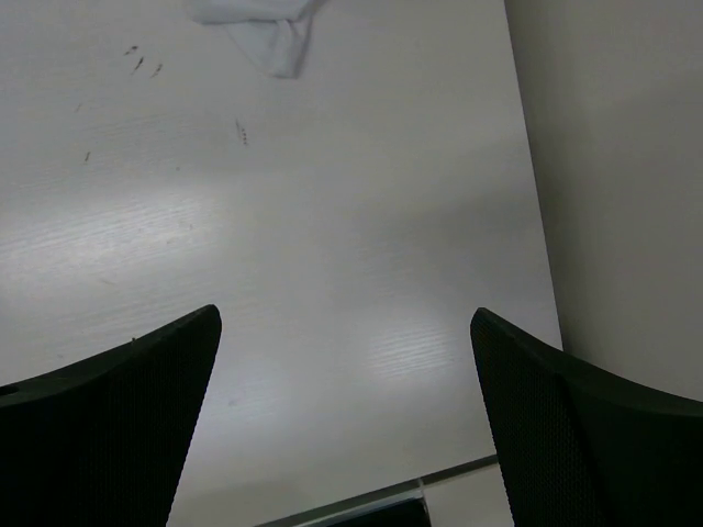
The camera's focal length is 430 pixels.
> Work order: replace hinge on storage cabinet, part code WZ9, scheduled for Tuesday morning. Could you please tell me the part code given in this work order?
WZ9
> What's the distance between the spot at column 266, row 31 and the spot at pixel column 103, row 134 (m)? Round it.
0.15 m.
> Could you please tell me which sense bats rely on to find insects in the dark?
Many bats rely on hearing, using echoes of their own calls to locate insects.
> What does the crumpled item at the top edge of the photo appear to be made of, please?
Fabric
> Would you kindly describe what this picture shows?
A gripper's two dark fingers are held over a pale, lightly marked surface with a crumpled white item at its top edge.
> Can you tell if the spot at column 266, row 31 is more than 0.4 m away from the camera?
No.
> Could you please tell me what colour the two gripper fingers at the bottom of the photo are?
Black
